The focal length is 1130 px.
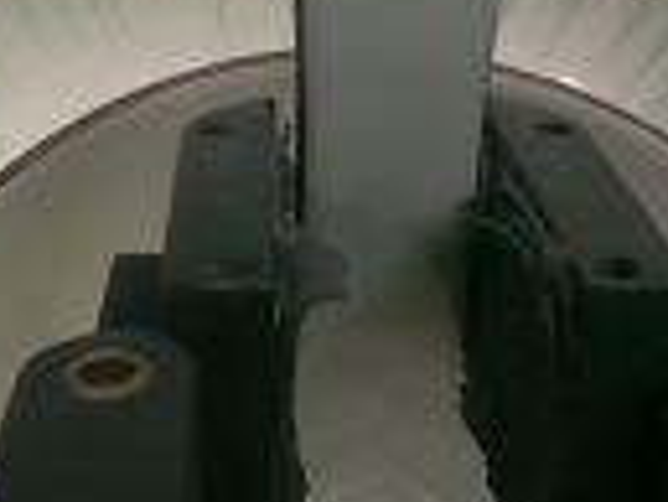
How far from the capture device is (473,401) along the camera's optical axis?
96mm

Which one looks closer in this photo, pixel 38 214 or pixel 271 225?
pixel 271 225

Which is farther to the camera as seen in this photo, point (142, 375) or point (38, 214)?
point (38, 214)

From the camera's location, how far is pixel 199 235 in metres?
0.08

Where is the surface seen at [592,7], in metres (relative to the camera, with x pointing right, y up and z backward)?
(0.044, 0.042, -0.191)

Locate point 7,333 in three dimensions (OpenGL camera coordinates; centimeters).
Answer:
(-3.2, -0.8, -11.1)

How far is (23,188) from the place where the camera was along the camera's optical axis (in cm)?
12.2

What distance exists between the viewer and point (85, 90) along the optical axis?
196 millimetres

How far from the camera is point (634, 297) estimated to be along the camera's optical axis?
0.08 metres

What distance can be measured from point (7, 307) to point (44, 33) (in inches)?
3.39

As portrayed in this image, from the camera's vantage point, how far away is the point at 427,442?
0.10 metres

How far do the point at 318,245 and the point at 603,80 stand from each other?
0.376ft

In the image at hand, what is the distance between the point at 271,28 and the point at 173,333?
133 millimetres

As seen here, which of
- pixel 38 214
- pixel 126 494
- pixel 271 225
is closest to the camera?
pixel 126 494

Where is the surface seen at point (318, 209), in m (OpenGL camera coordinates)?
(-0.001, 0.004, -0.092)

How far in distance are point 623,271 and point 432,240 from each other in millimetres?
20

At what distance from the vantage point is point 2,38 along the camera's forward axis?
18.8cm

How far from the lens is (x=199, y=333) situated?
0.249 feet

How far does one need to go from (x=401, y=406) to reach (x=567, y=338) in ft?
0.09

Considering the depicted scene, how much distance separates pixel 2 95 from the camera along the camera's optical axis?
0.19m

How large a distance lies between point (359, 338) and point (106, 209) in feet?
0.10

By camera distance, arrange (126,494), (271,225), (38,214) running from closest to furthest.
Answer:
(126,494) < (271,225) < (38,214)
